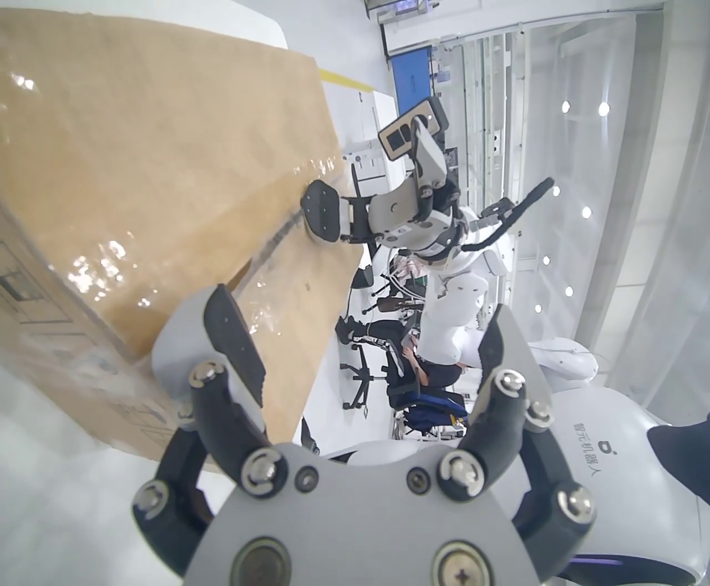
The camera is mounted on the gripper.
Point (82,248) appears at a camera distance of 3.2 inches.
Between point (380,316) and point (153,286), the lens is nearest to point (153,286).
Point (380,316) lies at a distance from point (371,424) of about 48.8 inches.
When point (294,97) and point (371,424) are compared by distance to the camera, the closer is point (294,97).
